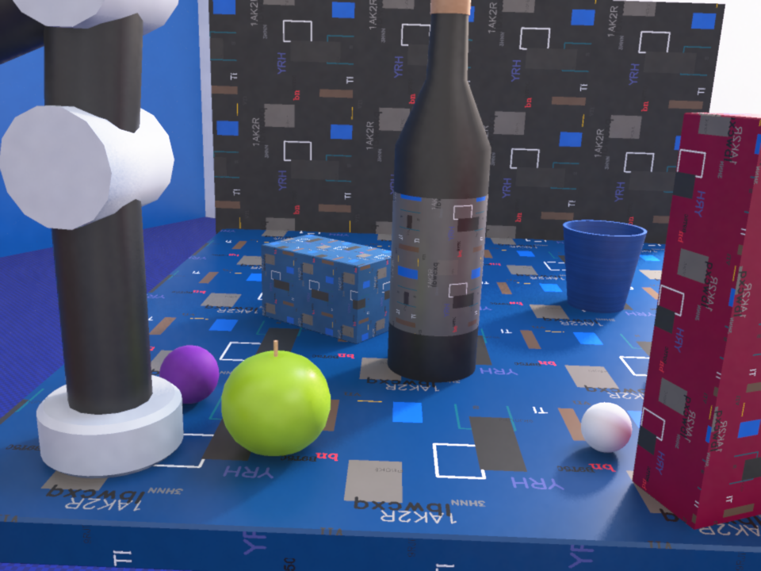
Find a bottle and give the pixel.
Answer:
(439, 214)

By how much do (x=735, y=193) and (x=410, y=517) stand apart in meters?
0.242

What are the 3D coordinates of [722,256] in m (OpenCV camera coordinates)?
(0.175, -0.015, 0.370)

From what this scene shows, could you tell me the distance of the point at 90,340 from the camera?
425 millimetres

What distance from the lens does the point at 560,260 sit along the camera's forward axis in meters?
1.009

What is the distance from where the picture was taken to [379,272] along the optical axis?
67.2 centimetres

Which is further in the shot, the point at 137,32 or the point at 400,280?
the point at 400,280

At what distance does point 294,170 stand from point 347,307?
509mm

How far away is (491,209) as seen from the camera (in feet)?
3.708

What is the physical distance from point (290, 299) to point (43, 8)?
1.259ft

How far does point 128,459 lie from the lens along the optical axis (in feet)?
1.421

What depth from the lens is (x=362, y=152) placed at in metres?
1.111

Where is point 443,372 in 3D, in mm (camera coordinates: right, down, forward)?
(51, 70, 586)

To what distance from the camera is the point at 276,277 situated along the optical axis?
0.714m

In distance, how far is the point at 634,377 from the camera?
24.03 inches

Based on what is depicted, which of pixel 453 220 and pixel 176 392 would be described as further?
pixel 453 220

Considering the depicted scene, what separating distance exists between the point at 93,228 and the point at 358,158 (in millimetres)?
735

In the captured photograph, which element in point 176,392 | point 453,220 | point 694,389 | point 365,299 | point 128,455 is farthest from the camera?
point 365,299

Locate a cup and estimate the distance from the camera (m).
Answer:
(601, 263), 0.759 m
